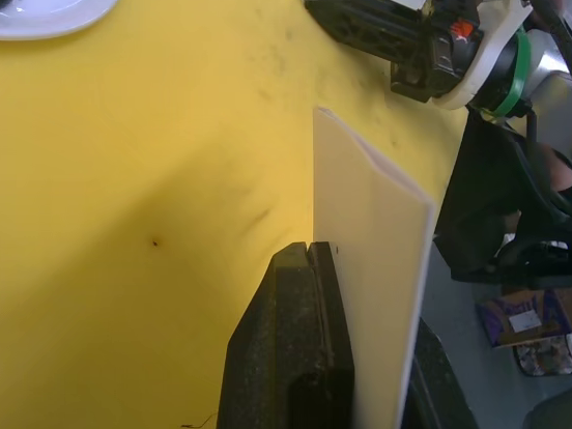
From the camera, how far is point (120,293) in inches? Answer: Somewhere near 4.3 inches.
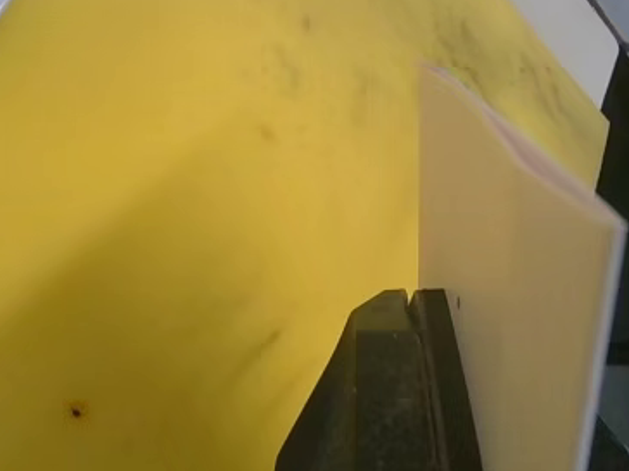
From the camera, how far is point (299,50) in inches? Answer: Somewhere near 8.7 inches.
